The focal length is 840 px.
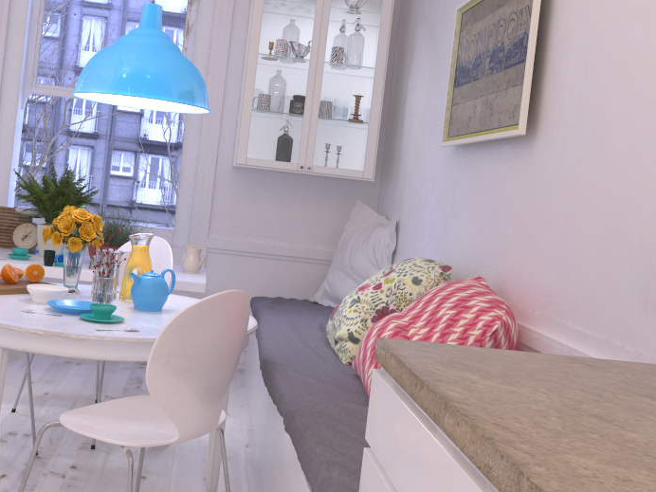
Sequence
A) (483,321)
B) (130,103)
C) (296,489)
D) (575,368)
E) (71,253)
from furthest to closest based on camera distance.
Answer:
(130,103) > (71,253) > (483,321) > (296,489) > (575,368)

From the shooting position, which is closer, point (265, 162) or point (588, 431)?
point (588, 431)

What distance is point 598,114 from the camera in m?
2.41

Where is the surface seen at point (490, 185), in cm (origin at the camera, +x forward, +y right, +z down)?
(326, 62, -23)

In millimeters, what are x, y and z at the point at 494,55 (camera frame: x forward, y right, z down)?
(3165, 625, -717)

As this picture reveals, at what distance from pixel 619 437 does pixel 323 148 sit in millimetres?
3805

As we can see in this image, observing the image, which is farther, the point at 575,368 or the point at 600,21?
the point at 600,21

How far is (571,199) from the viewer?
254 cm

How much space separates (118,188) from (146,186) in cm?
27

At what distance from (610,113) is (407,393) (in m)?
1.20

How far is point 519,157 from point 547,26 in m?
0.46

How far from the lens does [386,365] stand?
1642mm

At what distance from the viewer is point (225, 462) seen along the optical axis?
2.50 metres

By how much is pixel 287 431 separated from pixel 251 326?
1.83 feet

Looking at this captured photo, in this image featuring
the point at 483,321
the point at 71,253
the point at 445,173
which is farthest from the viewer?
the point at 445,173

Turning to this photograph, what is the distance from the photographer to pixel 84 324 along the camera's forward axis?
2649mm

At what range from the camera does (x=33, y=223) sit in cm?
466

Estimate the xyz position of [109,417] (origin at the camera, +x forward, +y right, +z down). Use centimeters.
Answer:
(236, -61, 48)

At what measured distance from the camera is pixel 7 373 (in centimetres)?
440

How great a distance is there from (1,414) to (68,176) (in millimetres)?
1333

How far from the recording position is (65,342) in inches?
98.7

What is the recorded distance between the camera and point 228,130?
5.16 metres

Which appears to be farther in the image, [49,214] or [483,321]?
[49,214]
